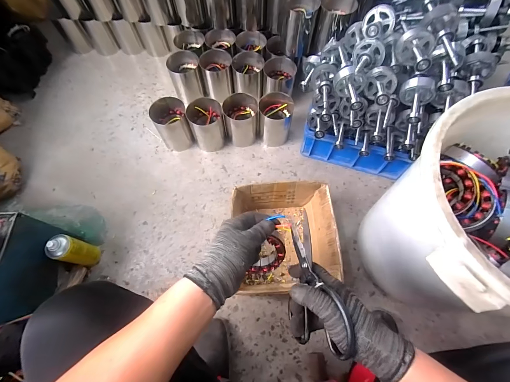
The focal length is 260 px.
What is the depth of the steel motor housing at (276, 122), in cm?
92.9
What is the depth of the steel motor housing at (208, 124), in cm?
93.1
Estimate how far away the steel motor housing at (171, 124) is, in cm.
93.5
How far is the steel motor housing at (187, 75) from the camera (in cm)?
102.0
